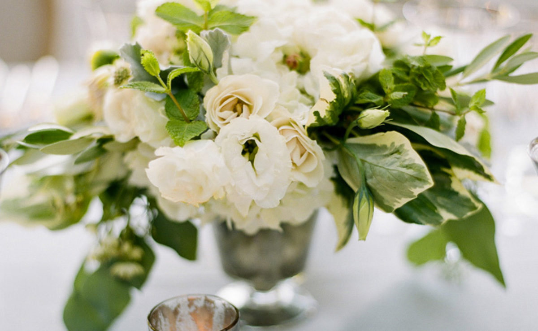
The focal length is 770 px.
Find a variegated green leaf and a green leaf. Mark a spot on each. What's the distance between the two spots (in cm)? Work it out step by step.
Variegated green leaf: pixel (390, 167), depth ≈ 51.5 cm
Green leaf: pixel (452, 153), depth ≈ 55.3 cm
Difference in the image plane ≈ 5.2 cm
Depth difference = 55.3 - 51.5 = 3.8 cm
Straight-line distance = sqrt(difference in the image plane^2 + depth difference^2) = sqrt(5.2^2 + 3.8^2) = 6.4 cm
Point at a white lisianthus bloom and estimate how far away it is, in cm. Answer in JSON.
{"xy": [255, 163], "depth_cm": 50.3}
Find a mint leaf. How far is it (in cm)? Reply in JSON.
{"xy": [229, 21], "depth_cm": 55.2}
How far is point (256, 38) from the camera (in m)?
0.567
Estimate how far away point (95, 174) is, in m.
0.630
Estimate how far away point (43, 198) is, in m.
0.642
